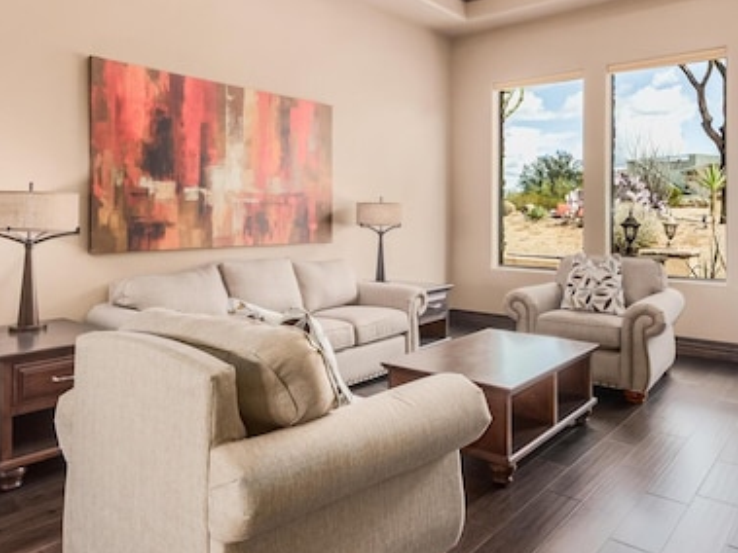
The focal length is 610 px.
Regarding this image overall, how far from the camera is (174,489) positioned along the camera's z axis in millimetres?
1519

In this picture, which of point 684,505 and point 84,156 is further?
point 84,156

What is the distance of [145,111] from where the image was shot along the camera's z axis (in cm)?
382

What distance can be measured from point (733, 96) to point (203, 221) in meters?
4.34

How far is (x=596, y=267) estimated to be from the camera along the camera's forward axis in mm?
4614

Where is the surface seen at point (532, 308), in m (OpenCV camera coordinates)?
(1.20, 0.23, 4.52)

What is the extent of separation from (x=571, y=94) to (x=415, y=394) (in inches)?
194

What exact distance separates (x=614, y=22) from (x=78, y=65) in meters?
4.55

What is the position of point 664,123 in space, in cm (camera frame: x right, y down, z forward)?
(266, -138, 539)

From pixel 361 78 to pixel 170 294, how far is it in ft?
9.42

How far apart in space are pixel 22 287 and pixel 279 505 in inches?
94.0

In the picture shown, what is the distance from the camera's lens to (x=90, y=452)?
1796 millimetres

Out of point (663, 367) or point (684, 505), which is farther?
point (663, 367)

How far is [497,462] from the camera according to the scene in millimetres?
2846

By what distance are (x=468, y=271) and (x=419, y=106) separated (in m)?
1.85

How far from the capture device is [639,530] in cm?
244

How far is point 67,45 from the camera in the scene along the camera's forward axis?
3.45 m

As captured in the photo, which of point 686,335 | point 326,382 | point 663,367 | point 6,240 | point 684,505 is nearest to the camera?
point 326,382

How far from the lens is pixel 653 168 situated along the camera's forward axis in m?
5.48

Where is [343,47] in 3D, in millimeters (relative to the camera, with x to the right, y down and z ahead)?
(-227, -2045, 5281)

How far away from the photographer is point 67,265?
3589 mm

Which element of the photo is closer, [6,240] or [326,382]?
[326,382]

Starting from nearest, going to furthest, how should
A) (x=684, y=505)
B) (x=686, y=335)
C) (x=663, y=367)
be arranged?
(x=684, y=505), (x=663, y=367), (x=686, y=335)
